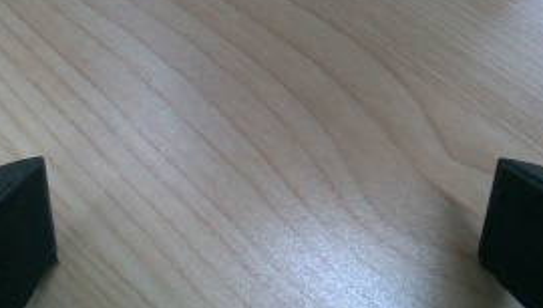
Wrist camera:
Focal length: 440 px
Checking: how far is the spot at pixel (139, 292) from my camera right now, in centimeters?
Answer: 9.5
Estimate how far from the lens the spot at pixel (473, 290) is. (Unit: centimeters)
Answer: 10.3
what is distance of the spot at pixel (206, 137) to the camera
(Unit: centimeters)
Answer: 11.1
